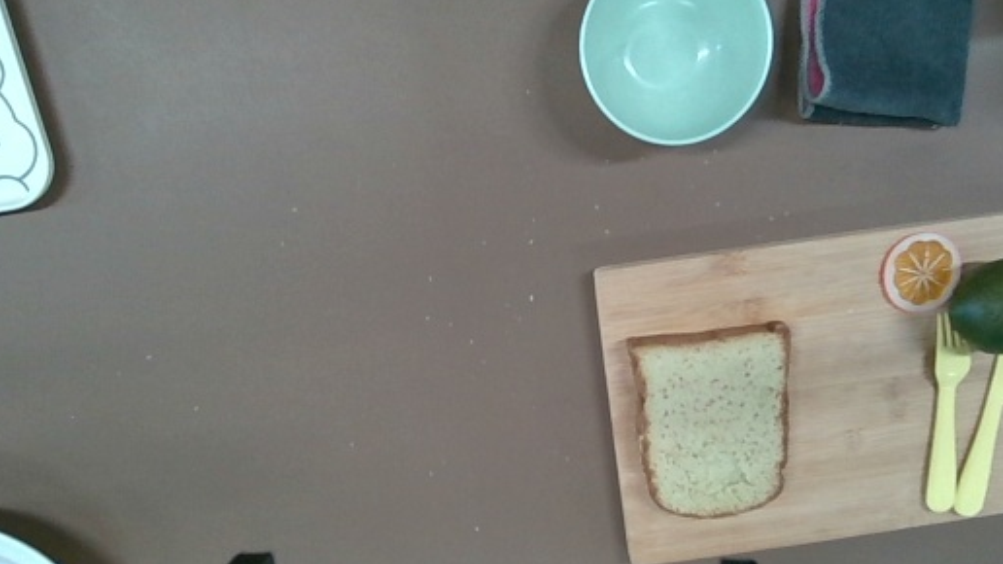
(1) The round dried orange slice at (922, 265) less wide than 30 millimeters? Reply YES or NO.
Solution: NO
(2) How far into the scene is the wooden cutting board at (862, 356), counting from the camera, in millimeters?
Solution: 552
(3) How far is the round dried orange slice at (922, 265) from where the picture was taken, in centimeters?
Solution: 53.2
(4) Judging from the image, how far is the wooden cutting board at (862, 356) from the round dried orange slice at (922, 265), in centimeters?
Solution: 7.8
